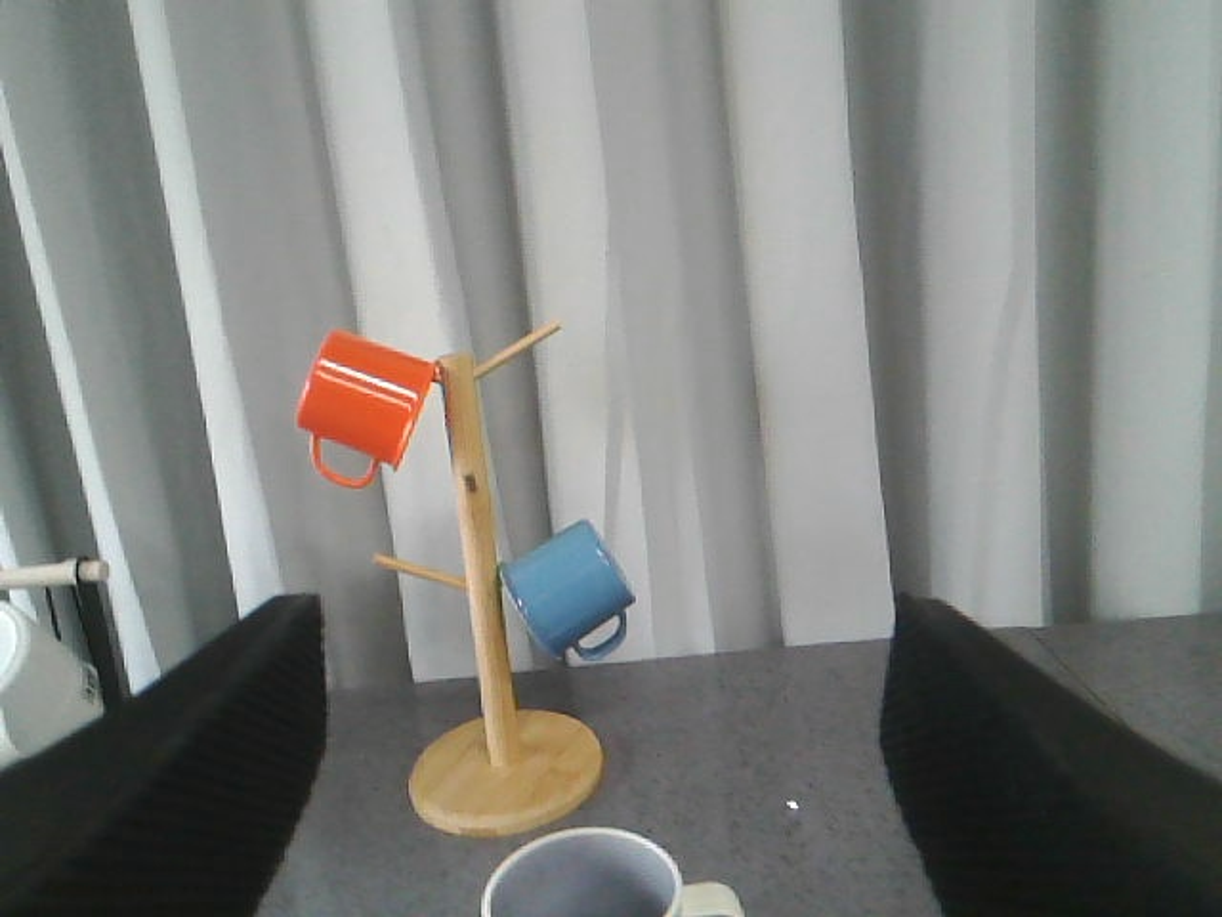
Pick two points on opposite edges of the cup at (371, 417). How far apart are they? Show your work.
Actual size ~ 7.1 cm
Edges: (302, 390), (410, 433)
Size in pixels = sqrt((410 - 302)**2 + (433 - 390)**2) = 116 px
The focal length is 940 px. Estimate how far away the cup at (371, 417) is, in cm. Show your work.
Depth = focal length * actual size / size in pixels = 940 * 7.1 / 116 = 57.5 cm
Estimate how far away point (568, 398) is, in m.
0.755
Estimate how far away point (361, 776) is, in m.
0.667
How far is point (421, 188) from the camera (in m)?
0.703
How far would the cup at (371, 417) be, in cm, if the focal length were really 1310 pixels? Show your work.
Depth = focal length * actual size / size in pixels = 1310 * 7.1 / 116 = 80.2 cm
